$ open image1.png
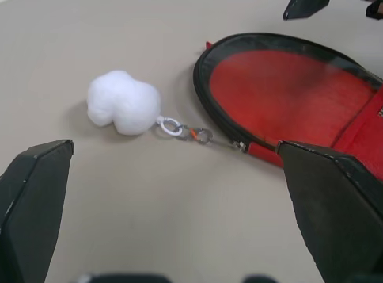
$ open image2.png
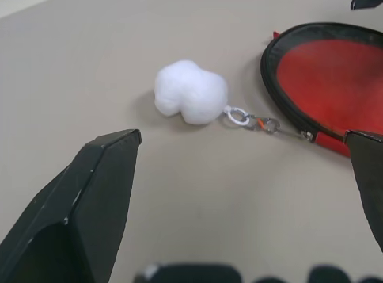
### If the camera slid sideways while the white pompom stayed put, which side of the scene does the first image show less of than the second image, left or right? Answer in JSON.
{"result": "left"}

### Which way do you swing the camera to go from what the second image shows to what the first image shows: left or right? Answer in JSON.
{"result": "right"}

